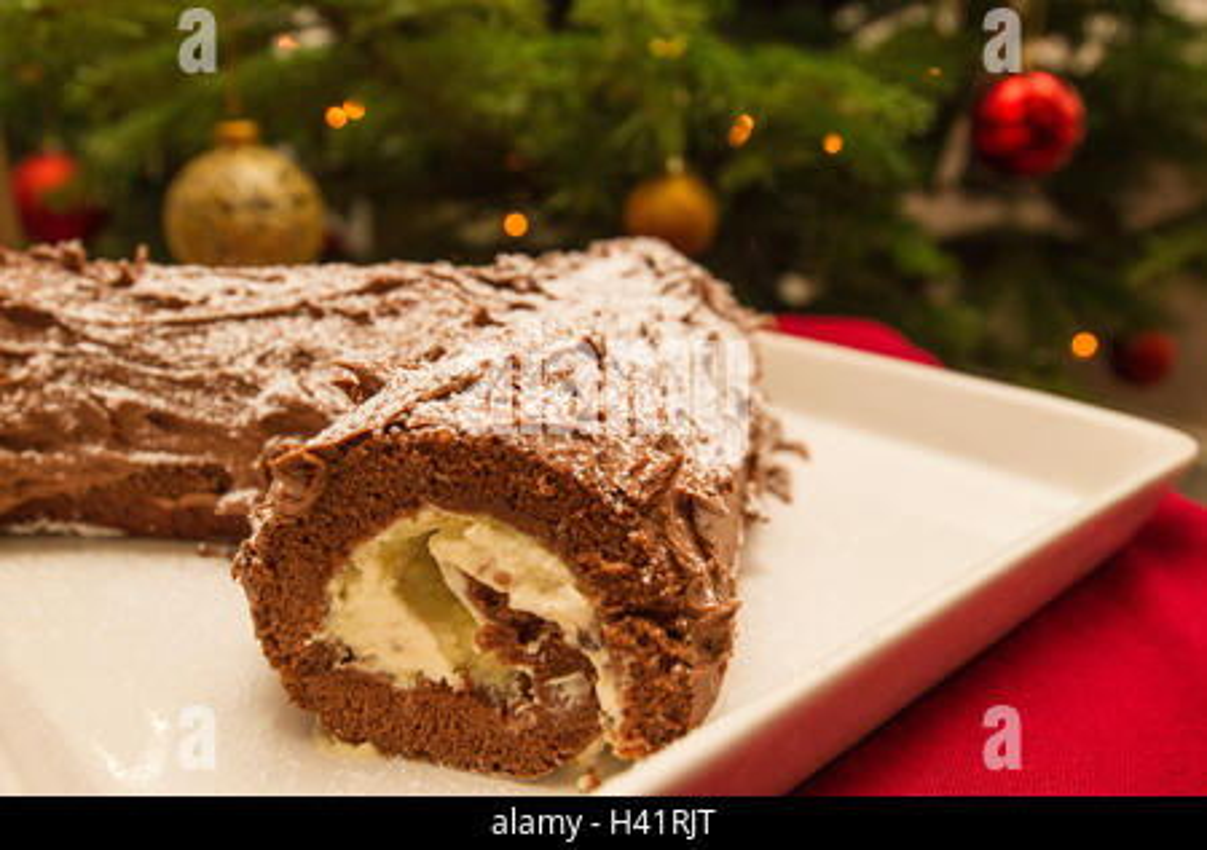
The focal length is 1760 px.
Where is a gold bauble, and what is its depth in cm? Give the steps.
Position in the image: (242, 205)
Endpoints: (167, 197), (323, 215)
Size in pixels = sqrt((323 - 167)**2 + (215 - 197)**2) = 157 px
Physical size ~ 6.2 cm
Depth = focal length * physical size / size in pixels = 1760 * 6.2 / 157 = 69.5 cm
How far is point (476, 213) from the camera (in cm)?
82.1
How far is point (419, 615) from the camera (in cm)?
47.9
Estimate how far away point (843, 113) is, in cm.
72.4
